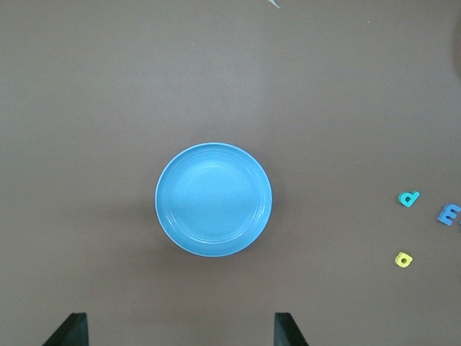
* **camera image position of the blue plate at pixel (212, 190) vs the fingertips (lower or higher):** higher
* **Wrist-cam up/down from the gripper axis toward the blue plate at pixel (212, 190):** up
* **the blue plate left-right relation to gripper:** right
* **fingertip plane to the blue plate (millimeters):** 392
